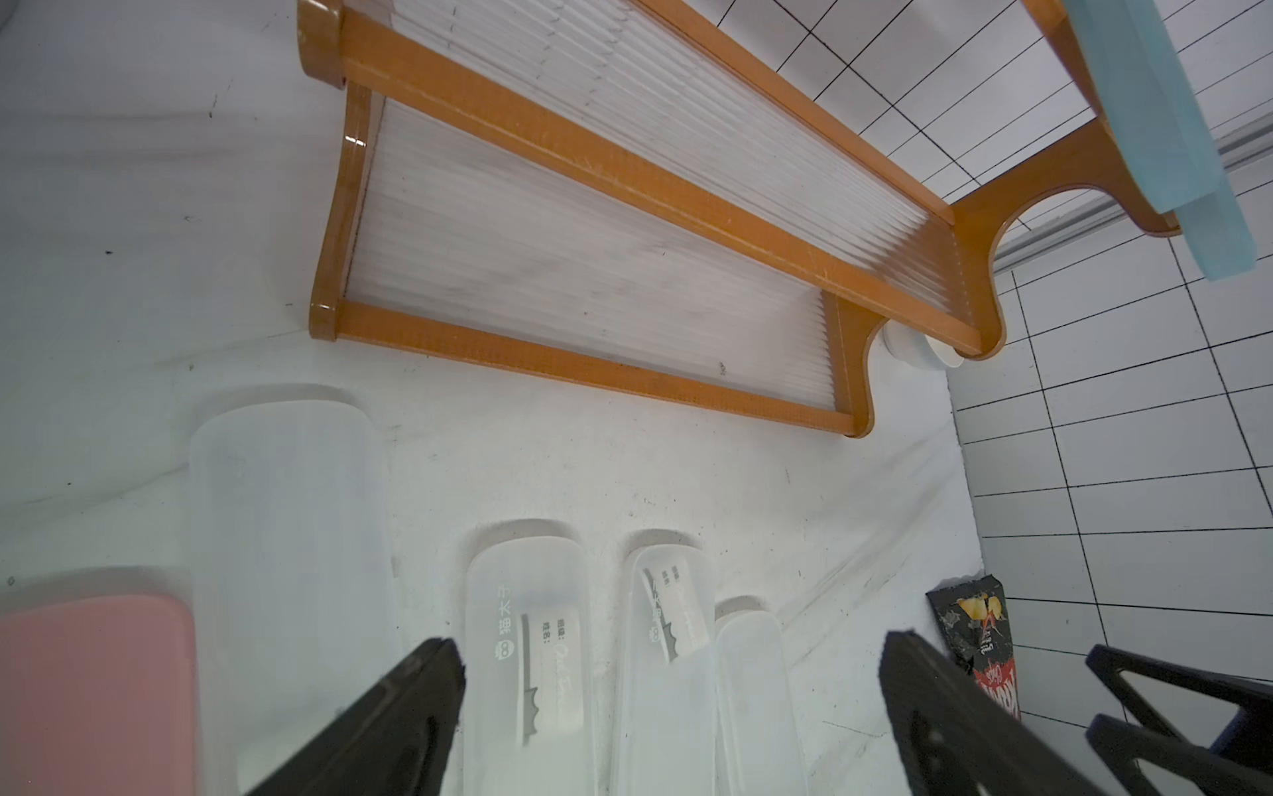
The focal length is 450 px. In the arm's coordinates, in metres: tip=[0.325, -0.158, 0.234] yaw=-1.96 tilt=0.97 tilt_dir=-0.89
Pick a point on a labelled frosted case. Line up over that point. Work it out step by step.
Labelled frosted case: at (665, 711)
Spot straight below the gripper: (445, 599)
Offset right in the picture: about 0.158 m
Offset up in the picture: about -0.074 m
Picture right, in the arm's axes = (cos(yaw), sin(yaw)) = (cos(-1.96), sin(-1.96)) = (-0.379, -0.925)
Picture up, in the arm's axes = (-sin(yaw), cos(yaw)) = (0.925, -0.379)
Move = offset right * picture right + offset up * picture up = 0.158 * (-0.379, -0.925) + (-0.074) * (0.925, -0.379) = (-0.128, -0.118) m
New position = tip + move = (0.325, -0.158) + (-0.128, -0.118) = (0.197, -0.276) m
Distance to move = sqrt((-0.128)^2 + (-0.118)^2) = 0.174 m
Lined up already (within 0.02 m)? 0.174 >= 0.02, so no
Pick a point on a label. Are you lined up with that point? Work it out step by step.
Label: at (678, 628)
Spot straight below the gripper: (445, 599)
Offset right in the picture: about 0.166 m
Offset up in the picture: about -0.023 m
Picture right, in the arm's axes = (cos(yaw), sin(yaw)) = (cos(-1.96), sin(-1.96)) = (-0.379, -0.925)
Picture up, in the arm's axes = (-sin(yaw), cos(yaw)) = (0.925, -0.379)
Move = offset right * picture right + offset up * picture up = 0.166 * (-0.379, -0.925) + (-0.023) * (0.925, -0.379) = (-0.084, -0.145) m
New position = tip + move = (0.325, -0.158) + (-0.084, -0.145) = (0.241, -0.303) m
Distance to move = sqrt((-0.084)^2 + (-0.145)^2) = 0.168 m
Lined up (within 0.02 m)? 0.168 >= 0.02, so no
